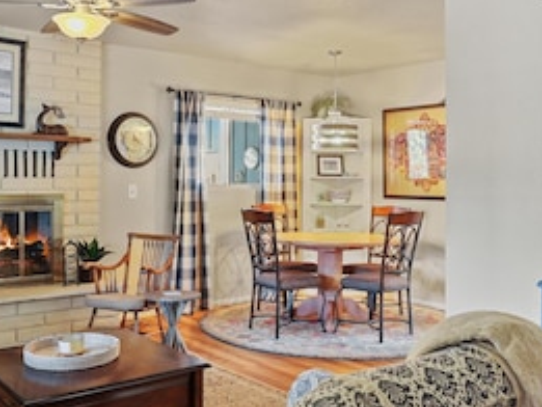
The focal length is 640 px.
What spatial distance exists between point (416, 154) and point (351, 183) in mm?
850

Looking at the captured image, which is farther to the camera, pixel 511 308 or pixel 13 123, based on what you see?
pixel 13 123

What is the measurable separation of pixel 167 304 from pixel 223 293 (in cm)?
251

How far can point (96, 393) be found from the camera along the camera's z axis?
2513 mm

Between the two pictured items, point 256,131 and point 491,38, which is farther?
point 256,131

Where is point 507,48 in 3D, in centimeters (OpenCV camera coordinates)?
(126, -83, 342)

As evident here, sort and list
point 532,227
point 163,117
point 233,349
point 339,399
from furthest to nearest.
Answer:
point 163,117 → point 233,349 → point 532,227 → point 339,399

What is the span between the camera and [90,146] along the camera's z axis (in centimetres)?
563

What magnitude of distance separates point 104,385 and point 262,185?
458 cm

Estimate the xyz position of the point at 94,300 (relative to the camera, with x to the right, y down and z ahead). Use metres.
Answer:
(-1.31, 0.71, 4.71)

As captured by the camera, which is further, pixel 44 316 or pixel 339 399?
pixel 44 316

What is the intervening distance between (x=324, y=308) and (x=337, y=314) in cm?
15

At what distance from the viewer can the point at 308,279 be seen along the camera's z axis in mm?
5417

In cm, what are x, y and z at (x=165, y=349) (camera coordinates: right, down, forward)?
(-50, 69, 302)

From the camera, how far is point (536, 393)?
4.43 feet

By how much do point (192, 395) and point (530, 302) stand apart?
1.81 m

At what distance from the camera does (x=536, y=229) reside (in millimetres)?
3312

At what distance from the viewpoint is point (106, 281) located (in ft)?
17.9

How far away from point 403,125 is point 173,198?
2.54 metres

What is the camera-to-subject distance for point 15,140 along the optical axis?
5164 mm

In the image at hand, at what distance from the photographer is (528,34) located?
334cm

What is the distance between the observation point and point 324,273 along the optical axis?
5402 millimetres

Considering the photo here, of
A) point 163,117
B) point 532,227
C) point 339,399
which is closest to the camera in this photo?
point 339,399
